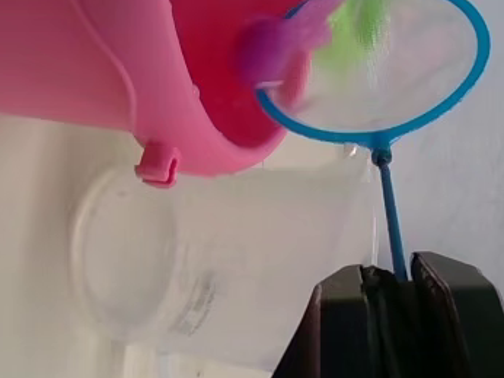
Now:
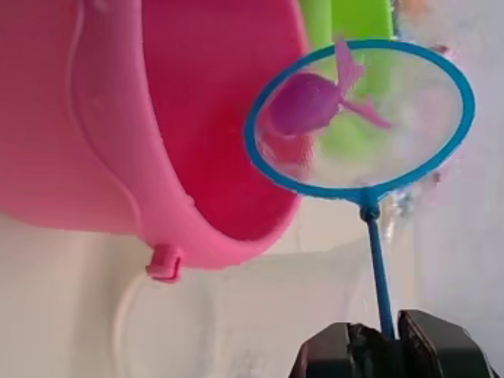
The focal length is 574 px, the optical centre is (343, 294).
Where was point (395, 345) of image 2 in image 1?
on the gripper
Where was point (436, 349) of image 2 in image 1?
on the gripper
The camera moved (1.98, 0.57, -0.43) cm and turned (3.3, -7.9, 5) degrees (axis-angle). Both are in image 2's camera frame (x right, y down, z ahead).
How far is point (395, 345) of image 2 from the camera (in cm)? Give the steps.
Match in image 1: it moves with the camera, so can't triangulate
Estimated depth ~ 8.2 cm
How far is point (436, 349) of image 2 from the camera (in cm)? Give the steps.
Match in image 1: it moves with the camera, so can't triangulate
Estimated depth ~ 7.3 cm
